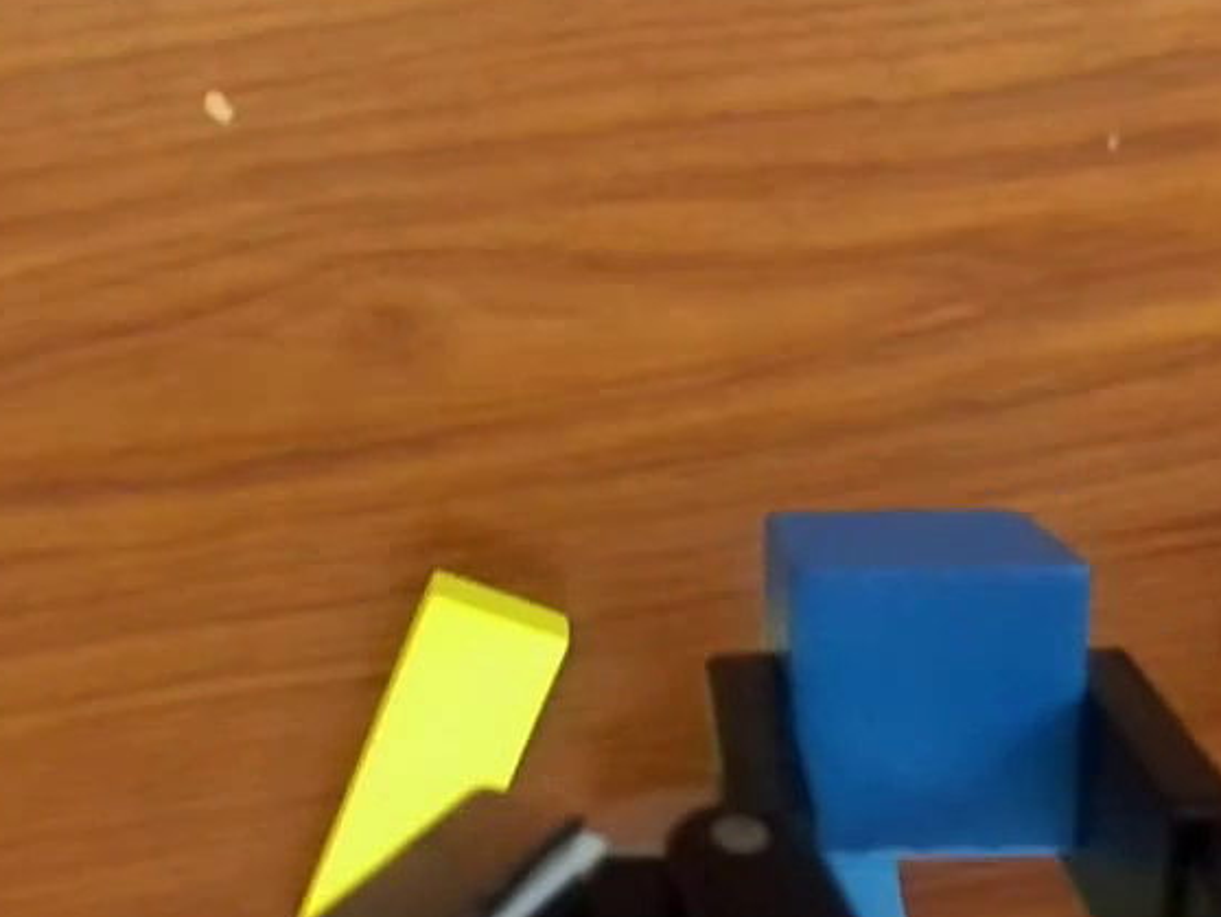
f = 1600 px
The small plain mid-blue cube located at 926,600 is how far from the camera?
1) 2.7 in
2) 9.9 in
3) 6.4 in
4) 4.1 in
3
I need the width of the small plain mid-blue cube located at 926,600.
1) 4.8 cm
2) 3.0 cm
2
